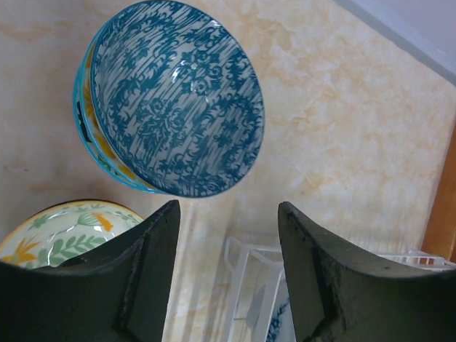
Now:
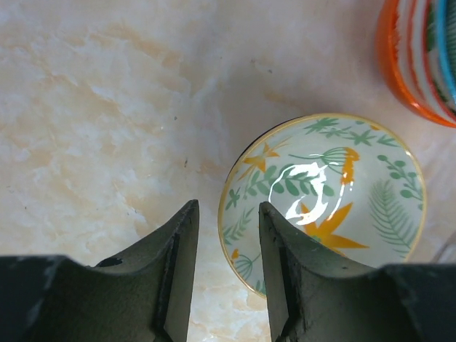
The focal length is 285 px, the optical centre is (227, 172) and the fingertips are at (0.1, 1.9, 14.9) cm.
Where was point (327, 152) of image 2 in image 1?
[80, 218]
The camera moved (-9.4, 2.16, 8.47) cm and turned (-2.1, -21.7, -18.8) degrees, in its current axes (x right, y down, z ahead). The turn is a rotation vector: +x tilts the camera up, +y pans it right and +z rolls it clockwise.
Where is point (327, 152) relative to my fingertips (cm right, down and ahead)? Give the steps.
In image 1: (80, 218)
Lens distortion: small
With the camera's turn undone = (80, 218) rotated by (2.1, 21.7, 18.8) degrees = (193, 175)
Disparity in x = 193 - 327 = -134 px
Pixels from centre = 193 - 227 = -34 px
Depth = (focal length · move right - pixels from centre · move ahead) / disparity = (285 · (-9.4) - (-34) · 8.47) / (-134) = (-2679 - (-287.98)) / (-134) = -2391.02 / (-134) = 17.8 cm
Right of the camera = (x - centre x) · depth / focal length = (327 - 227) · 17.8 / 285 = 6.2 cm
Down from the camera = (y - centre y) · depth / focal length = (152 - 172) · 17.8 / 285 = -1.2 cm
Offset = (right, down, depth) - fingertips = (6.2, -1.2, 17.8) - (0.1, 1.9, 14.9) = (6.1, -3.1, 2.9) cm
If I closed now, would that point be between the fingertips? no
